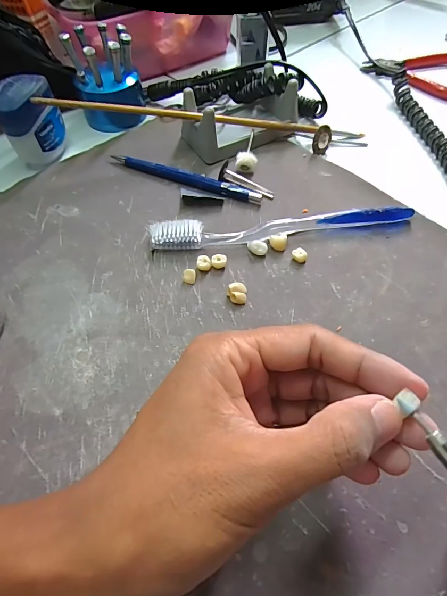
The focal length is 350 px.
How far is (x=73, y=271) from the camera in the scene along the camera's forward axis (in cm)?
23.7

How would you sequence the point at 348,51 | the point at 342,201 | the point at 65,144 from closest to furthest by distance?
the point at 342,201 → the point at 65,144 → the point at 348,51

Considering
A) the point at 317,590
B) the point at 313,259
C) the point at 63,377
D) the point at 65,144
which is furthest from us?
the point at 65,144

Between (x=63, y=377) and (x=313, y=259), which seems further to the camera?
(x=313, y=259)

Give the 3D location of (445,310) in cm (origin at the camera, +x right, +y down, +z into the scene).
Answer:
(13.9, 0.8, 21.8)

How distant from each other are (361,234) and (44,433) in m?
0.236

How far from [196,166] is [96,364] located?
7.32 inches

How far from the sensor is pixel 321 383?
0.147 m

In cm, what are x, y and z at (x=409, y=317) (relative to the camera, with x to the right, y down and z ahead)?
(11.5, 1.2, 21.4)

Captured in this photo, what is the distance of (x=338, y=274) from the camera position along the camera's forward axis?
0.233 meters

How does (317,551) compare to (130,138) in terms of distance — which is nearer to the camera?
(317,551)

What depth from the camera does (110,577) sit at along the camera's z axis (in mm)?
95

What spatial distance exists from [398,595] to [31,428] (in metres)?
0.185

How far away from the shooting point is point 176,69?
0.395 m

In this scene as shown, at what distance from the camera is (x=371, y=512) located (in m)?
0.159

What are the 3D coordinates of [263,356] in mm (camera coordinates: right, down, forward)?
(16, 23, 138)

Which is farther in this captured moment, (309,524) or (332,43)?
(332,43)

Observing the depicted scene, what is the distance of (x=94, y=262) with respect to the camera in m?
0.241

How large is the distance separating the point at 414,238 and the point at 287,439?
20.3cm

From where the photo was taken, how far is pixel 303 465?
0.105 meters

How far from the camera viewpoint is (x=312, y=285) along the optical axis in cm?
22.8

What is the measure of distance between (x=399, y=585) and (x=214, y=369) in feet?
0.400

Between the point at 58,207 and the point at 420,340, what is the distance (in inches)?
10.73
